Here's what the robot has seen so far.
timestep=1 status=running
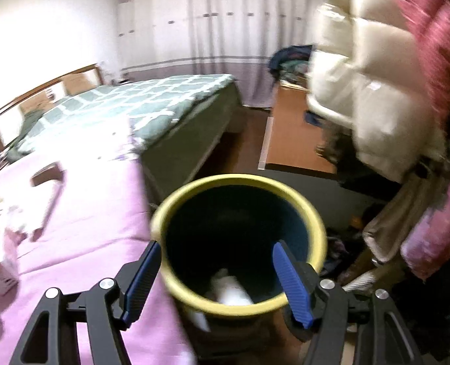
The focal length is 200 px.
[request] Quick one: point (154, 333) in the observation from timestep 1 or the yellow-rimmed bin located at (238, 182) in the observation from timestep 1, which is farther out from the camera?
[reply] yellow-rimmed bin located at (238, 182) in the observation from timestep 1
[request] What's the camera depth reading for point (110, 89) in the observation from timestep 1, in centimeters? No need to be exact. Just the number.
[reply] 216
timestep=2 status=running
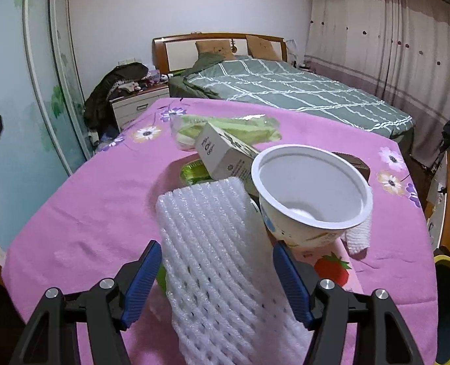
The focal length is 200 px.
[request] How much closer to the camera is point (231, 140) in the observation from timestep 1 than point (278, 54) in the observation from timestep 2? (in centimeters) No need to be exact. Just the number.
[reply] 42
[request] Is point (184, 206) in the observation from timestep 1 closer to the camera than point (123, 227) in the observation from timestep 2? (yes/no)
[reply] no
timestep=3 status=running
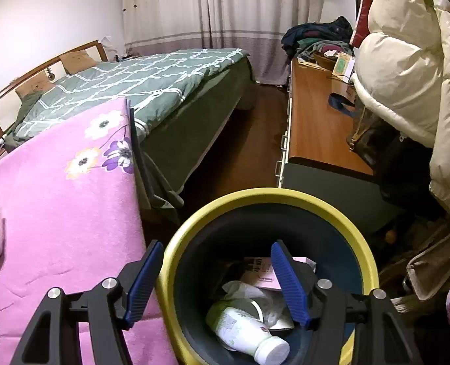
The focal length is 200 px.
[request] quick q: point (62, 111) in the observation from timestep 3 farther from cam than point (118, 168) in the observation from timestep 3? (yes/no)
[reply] yes
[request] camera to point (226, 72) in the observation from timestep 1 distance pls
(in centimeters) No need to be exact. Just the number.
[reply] 259
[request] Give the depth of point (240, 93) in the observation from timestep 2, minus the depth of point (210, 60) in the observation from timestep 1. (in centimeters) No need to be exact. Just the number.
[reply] -133
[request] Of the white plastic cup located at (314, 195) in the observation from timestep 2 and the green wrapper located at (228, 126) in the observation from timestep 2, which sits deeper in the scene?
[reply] green wrapper
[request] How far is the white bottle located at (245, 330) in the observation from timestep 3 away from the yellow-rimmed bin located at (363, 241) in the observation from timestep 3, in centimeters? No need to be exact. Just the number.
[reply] 18
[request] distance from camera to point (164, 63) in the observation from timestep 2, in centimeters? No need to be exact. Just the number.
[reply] 189
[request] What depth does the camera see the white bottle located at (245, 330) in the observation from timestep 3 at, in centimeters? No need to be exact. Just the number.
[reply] 20
